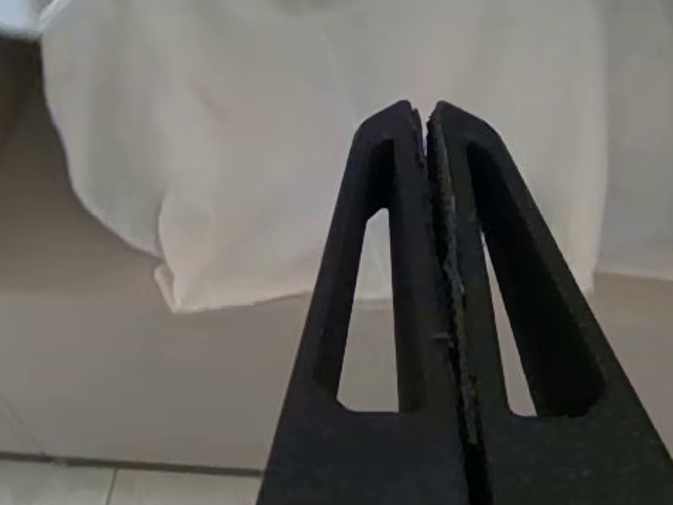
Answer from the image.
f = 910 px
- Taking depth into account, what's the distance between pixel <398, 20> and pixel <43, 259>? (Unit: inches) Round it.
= 17
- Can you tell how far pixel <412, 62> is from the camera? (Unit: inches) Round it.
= 27
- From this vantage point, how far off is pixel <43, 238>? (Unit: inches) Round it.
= 35
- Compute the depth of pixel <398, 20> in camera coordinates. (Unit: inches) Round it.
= 26
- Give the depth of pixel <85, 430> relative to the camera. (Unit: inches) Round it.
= 43
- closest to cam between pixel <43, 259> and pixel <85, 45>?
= pixel <85, 45>
